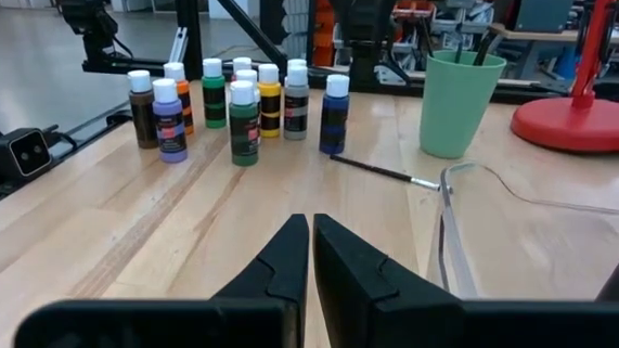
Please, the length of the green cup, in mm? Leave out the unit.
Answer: 138
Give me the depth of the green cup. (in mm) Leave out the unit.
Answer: 423
